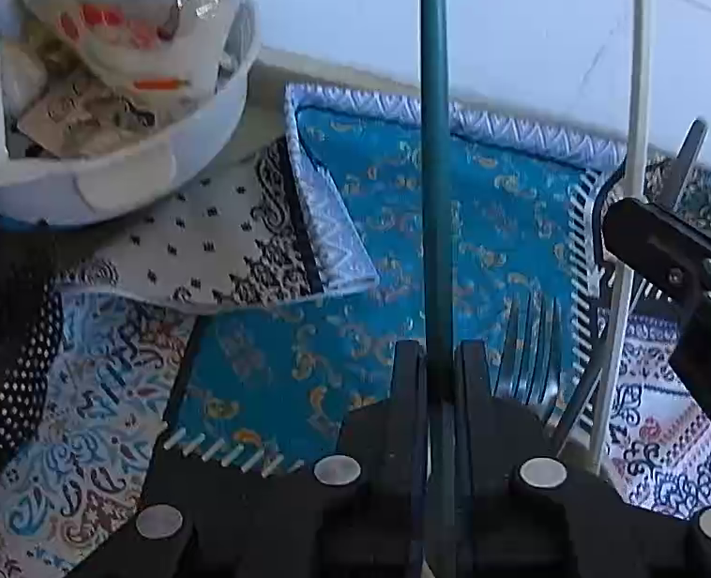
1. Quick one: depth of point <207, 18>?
roughly 0.225 metres
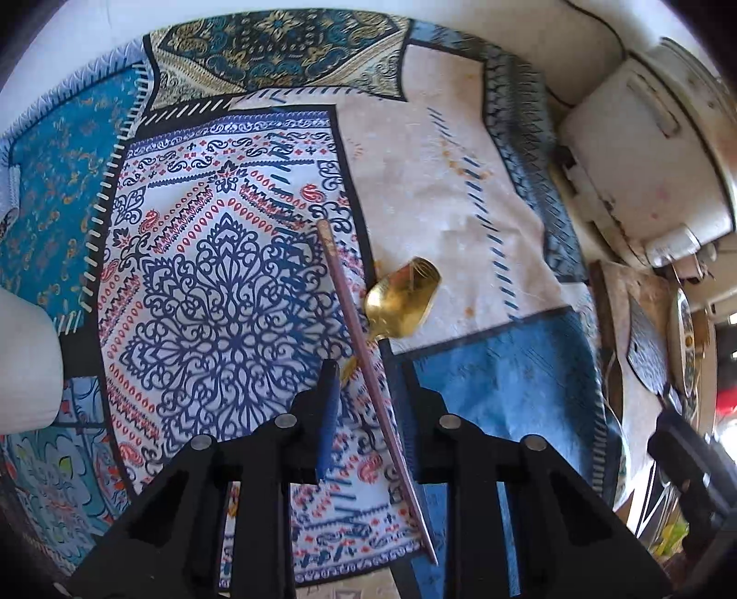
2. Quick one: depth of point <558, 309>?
roughly 0.190 metres
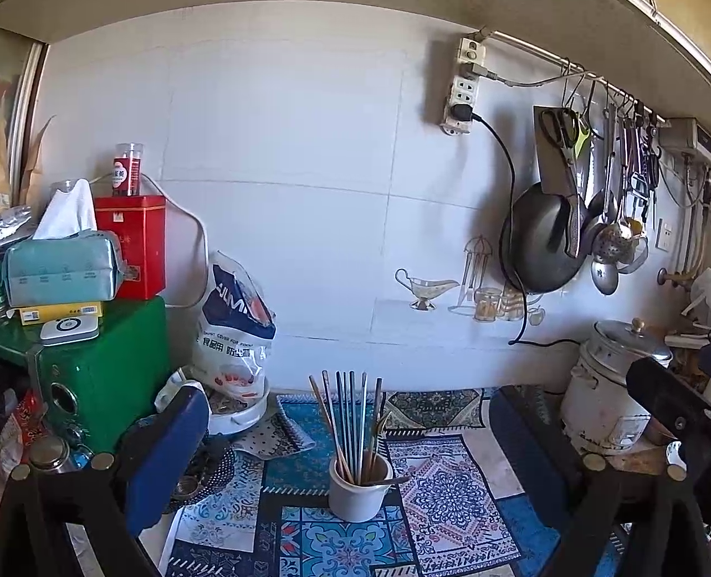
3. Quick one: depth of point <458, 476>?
roughly 0.543 metres
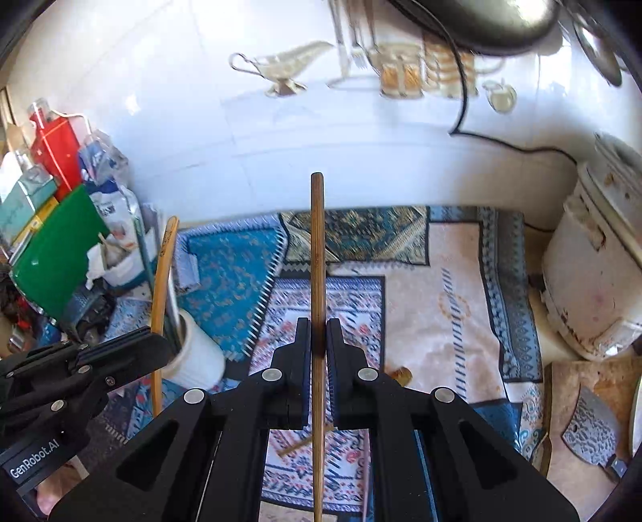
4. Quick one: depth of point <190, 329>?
roughly 0.251 metres
